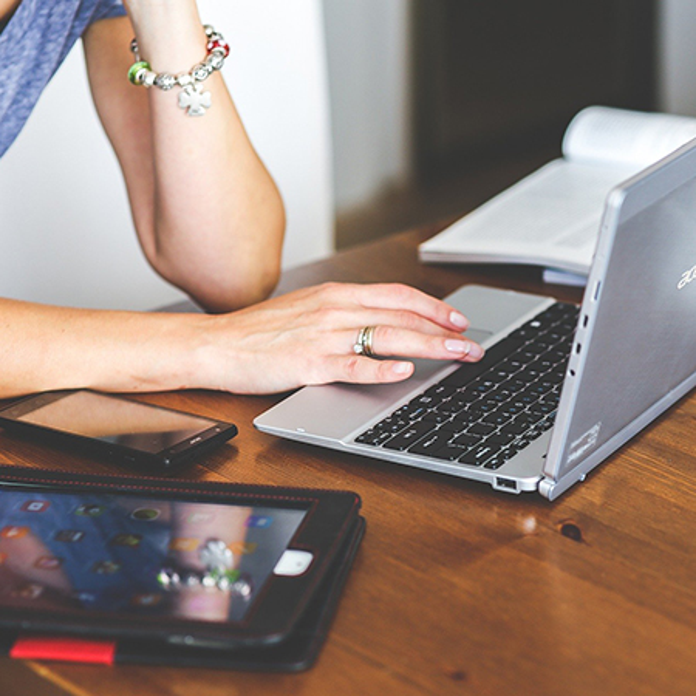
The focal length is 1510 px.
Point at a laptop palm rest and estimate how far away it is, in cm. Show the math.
Position in the image: (384, 399)
Opposite edges: (272, 433), (545, 297)
Apparent size = sqrt((545 - 272)^2 + (433 - 297)^2) = 305 px
True size: about 18.7 cm
Distance from the camera = focal length * true size / apparent size = 1510 * 18.7 / 305 = 92.6 cm
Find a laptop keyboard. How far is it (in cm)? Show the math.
Position in the image: (487, 399)
Opposite edges: (385, 449), (579, 310)
Apparent size = sqrt((579 - 385)^2 + (449 - 310)^2) = 239 px
True size: about 14.3 cm
Distance from the camera = focal length * true size / apparent size = 1510 * 14.3 / 239 = 90.3 cm
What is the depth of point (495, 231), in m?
1.20
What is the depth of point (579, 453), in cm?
81.7
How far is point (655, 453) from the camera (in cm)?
86.7
